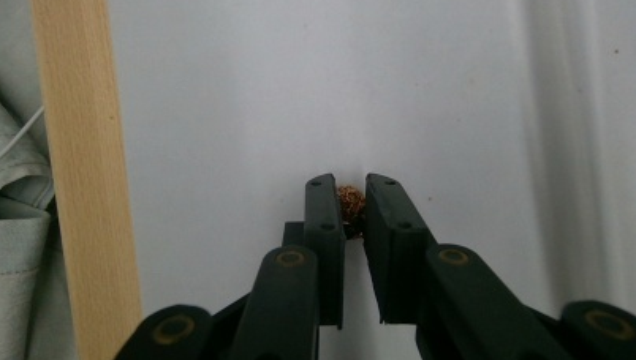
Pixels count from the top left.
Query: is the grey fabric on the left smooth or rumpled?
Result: it's rumpled, with loose folds in it.
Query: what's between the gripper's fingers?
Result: a small copper-coloured tangled wad
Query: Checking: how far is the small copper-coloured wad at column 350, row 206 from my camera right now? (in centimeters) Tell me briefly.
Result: Depth: 9.2 cm.
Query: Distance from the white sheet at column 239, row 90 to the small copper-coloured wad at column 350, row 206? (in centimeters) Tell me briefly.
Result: Approximately 5.5 cm.
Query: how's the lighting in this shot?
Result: it's soft and a bit dim, with no harsh shadows.
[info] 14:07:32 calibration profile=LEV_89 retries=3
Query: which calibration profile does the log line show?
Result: LEV_89
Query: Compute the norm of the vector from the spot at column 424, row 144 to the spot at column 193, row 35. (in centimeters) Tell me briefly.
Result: I get 8.5 cm.
